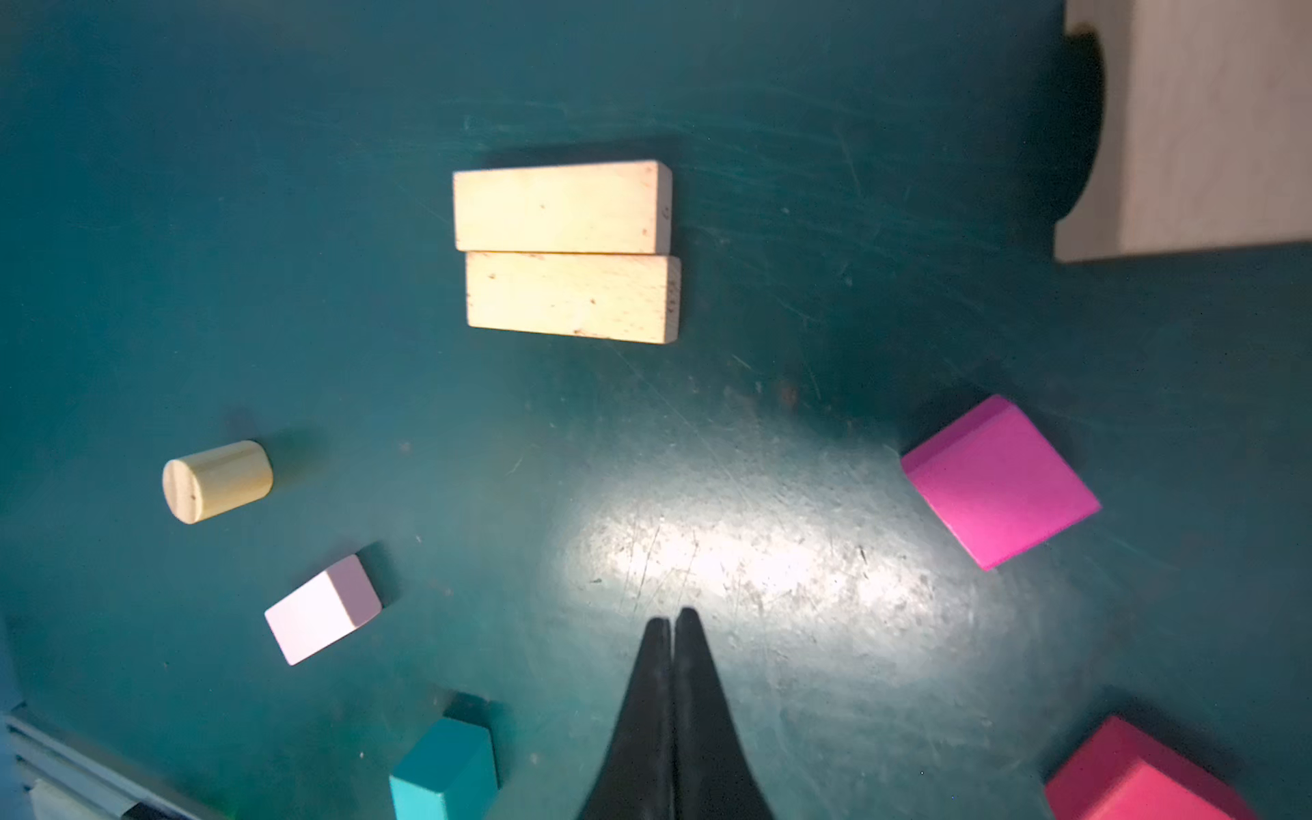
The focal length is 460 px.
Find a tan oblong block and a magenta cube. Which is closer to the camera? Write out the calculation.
Tan oblong block: pixel (216, 480), depth: about 21.7 cm
Magenta cube: pixel (1004, 490), depth: about 11.5 cm
Compare the depths: 11.5 < 21.7
Closer to the camera: magenta cube
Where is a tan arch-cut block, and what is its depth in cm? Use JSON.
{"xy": [1200, 178], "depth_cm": 8.7}
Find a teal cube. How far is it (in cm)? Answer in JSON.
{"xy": [444, 778], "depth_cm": 19.0}
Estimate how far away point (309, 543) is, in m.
0.237
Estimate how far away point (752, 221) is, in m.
0.140
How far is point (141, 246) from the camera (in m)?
0.250
